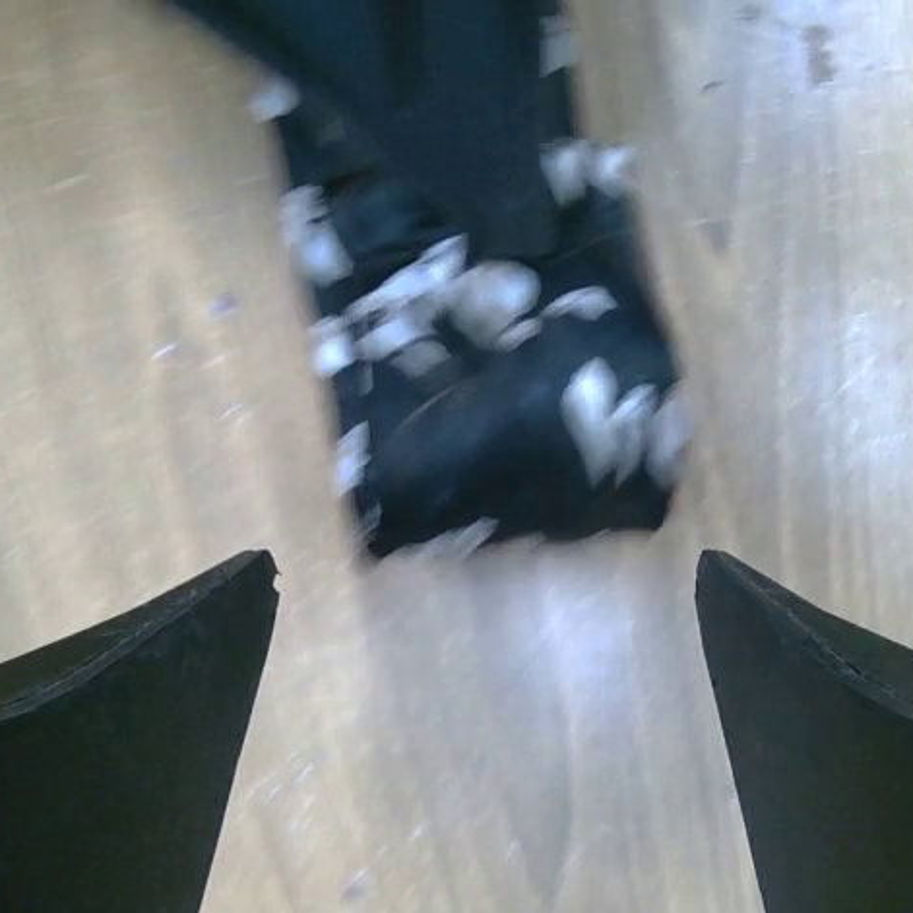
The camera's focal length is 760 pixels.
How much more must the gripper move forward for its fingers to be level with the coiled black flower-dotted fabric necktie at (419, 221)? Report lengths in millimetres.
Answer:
48 millimetres.
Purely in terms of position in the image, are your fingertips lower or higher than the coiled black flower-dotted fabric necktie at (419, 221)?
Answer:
The fingertips are lower in the image.
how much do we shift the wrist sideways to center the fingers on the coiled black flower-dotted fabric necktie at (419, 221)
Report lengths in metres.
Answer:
Roughly 0.011 metres to the left for the coiled black flower-dotted fabric necktie at (419, 221).
